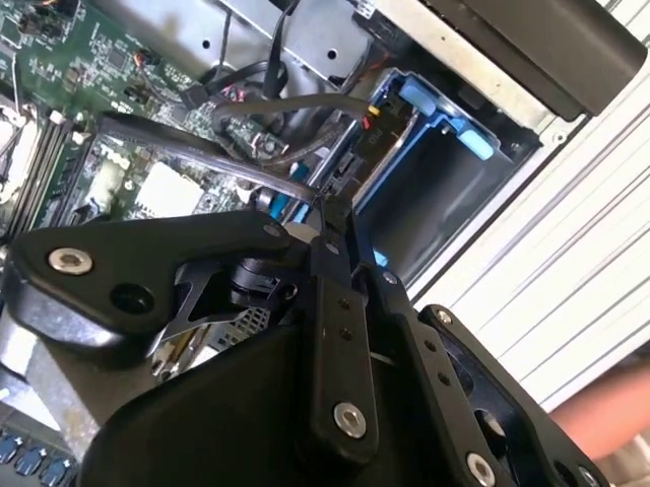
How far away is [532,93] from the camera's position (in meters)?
0.15

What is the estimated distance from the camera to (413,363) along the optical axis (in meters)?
0.08

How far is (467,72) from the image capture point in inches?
6.01

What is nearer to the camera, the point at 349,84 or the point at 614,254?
the point at 349,84

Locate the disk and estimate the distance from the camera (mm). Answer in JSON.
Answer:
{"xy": [447, 122], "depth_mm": 199}

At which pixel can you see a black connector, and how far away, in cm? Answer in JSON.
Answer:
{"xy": [355, 163], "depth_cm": 18.9}

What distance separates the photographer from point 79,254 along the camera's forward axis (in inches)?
2.79

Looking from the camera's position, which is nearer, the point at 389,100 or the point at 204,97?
the point at 389,100

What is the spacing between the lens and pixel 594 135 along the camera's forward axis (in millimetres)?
314

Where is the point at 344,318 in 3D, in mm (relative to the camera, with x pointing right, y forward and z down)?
(5, 87, 16)

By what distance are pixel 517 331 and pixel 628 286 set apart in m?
0.10

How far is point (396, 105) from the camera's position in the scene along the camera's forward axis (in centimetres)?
17.7

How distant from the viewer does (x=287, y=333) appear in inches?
3.36

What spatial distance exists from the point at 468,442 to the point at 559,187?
32.6 centimetres

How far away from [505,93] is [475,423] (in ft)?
0.42

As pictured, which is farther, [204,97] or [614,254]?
[614,254]

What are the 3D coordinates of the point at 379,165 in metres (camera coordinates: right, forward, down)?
(0.026, 0.188, -0.036)

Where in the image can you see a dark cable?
(296, 107)

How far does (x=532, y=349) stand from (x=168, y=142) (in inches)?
15.50

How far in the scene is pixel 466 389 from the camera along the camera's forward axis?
0.342ft
